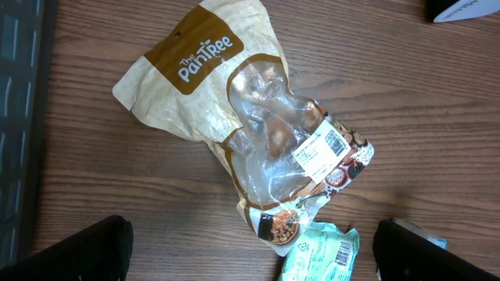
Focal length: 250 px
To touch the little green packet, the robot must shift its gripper 7.2 centimetres to the right, 14.8 centimetres down and 10.8 centimetres forward.
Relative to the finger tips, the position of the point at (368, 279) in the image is lower.
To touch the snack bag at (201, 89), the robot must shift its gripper 3.8 centimetres to the left, 2.1 centimetres up and 12.6 centimetres forward.
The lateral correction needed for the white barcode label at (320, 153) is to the right.
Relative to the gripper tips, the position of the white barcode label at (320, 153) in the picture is higher.
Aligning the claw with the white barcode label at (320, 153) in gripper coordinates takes 6.4 centimetres to the right and 4.0 centimetres down.
